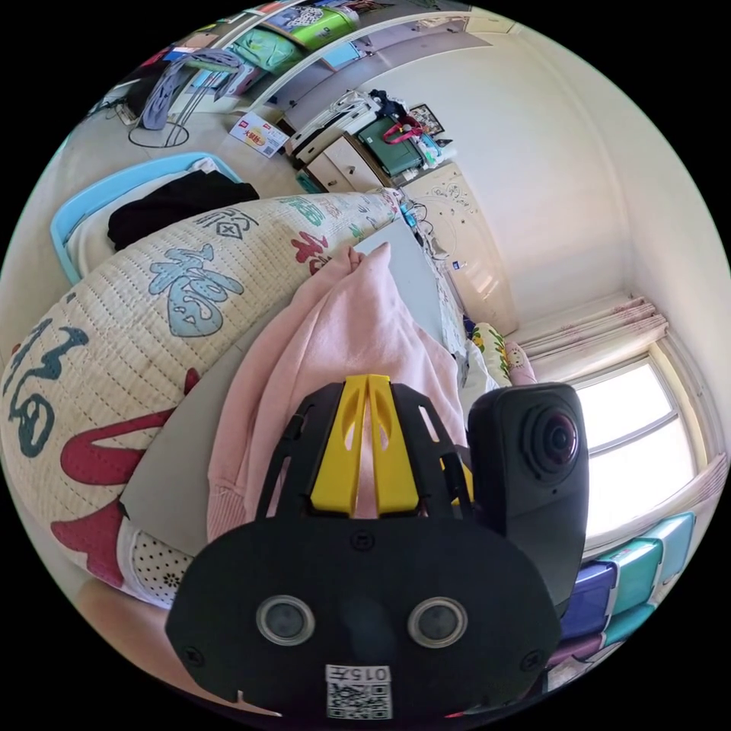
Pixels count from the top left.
Distance of pixel column 189, row 387 from camera < 60 millimetres?
No
What's the depth of pixel column 509, row 374 in this frame? A rough figure will do. Spell it out.
One thousand five hundred seventy-four millimetres
how much further back is pixel column 505, row 288 compared to pixel column 232, row 397
A rough figure will do. Spell it out.
One thousand nine hundred fifteen millimetres
Order pixel column 470, row 279 and pixel column 302, row 208 by distance to the camera: which is closest?
Pixel column 302, row 208
From this vantage point, how far off is pixel column 314, row 218? A rough figure will do. Spell it out.
Three hundred thirty-two millimetres
